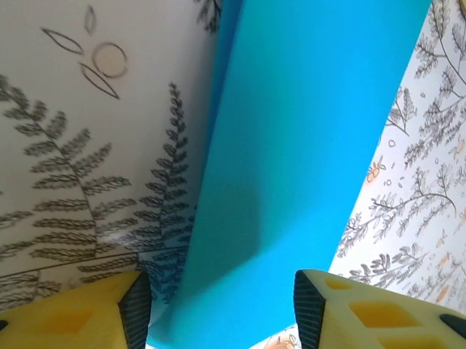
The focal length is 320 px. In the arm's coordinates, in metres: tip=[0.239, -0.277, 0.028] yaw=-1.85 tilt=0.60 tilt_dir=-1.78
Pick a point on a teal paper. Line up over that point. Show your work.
Teal paper: pixel (324, 46)
Going straight down, the gripper lands at: (208, 269)
Offset right in the picture ≈ 0.042 m
Offset up in the picture ≈ 0.064 m
Picture right, in the arm's axes = (cos(yaw), sin(yaw)) = (cos(-1.85), sin(-1.85)) = (-0.276, -0.961)
Picture up, in the arm's axes = (-sin(yaw), cos(yaw)) = (0.961, -0.276)
Move = offset right × picture right + offset up × picture up = 0.042 × (-0.276, -0.961) + 0.064 × (0.961, -0.276) = (0.050, -0.058) m
New position = tip + move = (0.239, -0.277) + (0.050, -0.058) = (0.289, -0.335) m
Length of the move = √(0.050² + (-0.058)²) = 0.077 m
Lined up to begin with (within 0.02 m)? 0.077 ≥ 0.02, so no
